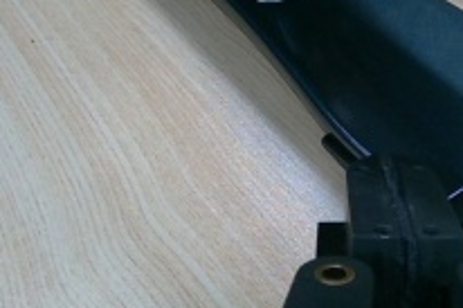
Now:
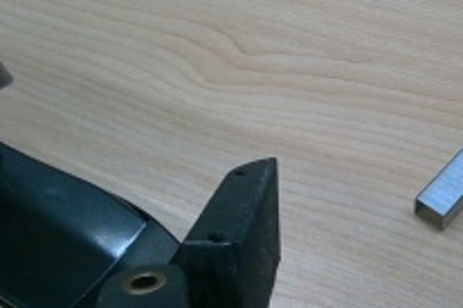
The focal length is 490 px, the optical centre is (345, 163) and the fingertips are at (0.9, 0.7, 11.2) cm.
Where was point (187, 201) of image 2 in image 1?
out of view
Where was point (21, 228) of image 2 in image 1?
[369, 54]
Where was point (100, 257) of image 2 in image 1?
out of view
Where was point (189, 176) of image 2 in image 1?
out of view
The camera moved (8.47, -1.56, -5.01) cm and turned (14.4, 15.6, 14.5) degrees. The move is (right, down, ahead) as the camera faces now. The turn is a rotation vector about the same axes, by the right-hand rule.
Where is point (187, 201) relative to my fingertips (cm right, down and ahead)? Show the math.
In image 1: out of view, so can't triangulate
Estimated depth ≈ 19.2 cm
Right of the camera = (x - centre x) × depth / focal length = (187 - 345) × 19.2 / 490 = -6.2 cm
Down from the camera = (y - centre y) × depth / focal length = (201 - 163) × 19.2 / 490 = 1.5 cm
From the fingertips = (right, down, depth) - fingertips = (-6.2, 1.5, 19.2) - (0.9, 0.7, 11.2) = (-7.1, 0.8, 8.0) cm
Between the fingers? no
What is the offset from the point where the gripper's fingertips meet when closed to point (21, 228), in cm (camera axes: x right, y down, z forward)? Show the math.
In image 1: (369, 54)
Lens distortion: small
Corrected for the turn = (369, 54) rotated by (-14.4, -15.6, -14.5) degrees = (223, 192)
Shift in x = 223 - 21 = 202 px
Pixels from centre = 223 - 345 = -122 px
Depth = (focal length × move right - pixels from centre × move ahead) / shift = (490 × 8.47 - (-122) × (-5.01)) / 202 = (4150.3 - 611.22) / 202 = 3539.08 / 202 = 17.5 cm
Right of the camera = (x - centre x) × depth / focal length = (21 - 345) × 17.5 / 490 = -11.6 cm
Down from the camera = (y - centre y) × depth / focal length = (228 - 163) × 17.5 / 490 = 2.3 cm
From the fingertips = (right, down, depth) - fingertips = (-11.6, 2.3, 17.5) - (0.9, 0.7, 11.2) = (-12.5, 1.6, 6.3) cm
Between the fingers? no
